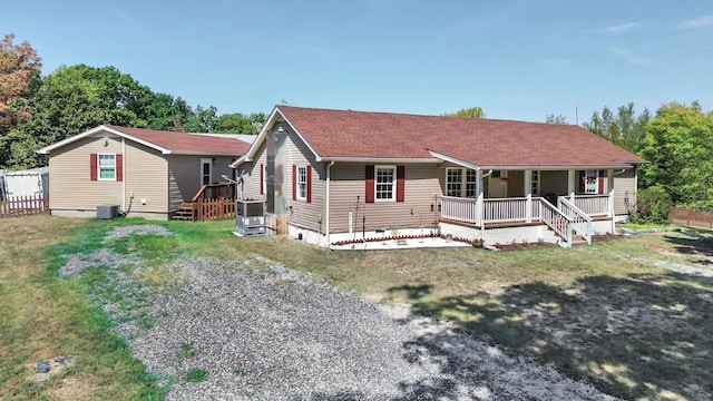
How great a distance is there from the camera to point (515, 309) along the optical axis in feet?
28.6

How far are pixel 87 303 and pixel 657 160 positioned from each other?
1243 inches

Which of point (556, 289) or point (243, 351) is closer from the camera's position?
point (243, 351)

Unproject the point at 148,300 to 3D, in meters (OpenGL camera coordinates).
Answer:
(-4.14, -1.99, -8.73)

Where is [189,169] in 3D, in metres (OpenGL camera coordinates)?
(-7.91, 1.45, -20.83)

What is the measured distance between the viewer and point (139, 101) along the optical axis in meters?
61.7

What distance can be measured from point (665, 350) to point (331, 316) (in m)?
5.41

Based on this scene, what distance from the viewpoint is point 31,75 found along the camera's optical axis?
39.9 m

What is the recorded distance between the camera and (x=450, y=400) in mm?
5262

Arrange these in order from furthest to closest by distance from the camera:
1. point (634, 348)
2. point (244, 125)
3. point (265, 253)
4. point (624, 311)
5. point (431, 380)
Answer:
point (244, 125) > point (265, 253) > point (624, 311) > point (634, 348) > point (431, 380)

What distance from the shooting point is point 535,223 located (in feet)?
52.7

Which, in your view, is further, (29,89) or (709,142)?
(29,89)

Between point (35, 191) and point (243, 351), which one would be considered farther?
point (35, 191)

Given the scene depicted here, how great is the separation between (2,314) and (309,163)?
9.81 meters

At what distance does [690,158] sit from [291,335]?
22611 millimetres

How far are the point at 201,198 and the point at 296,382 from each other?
16.1m

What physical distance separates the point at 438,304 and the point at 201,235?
32.8 ft

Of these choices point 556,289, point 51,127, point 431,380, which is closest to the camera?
point 431,380

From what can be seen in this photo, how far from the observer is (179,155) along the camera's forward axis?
20094mm

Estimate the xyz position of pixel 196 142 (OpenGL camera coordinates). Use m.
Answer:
(-8.53, 3.12, -23.41)

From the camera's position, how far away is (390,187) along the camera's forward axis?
15898mm

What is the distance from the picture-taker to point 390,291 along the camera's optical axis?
9.82m

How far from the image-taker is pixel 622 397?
17.7 ft
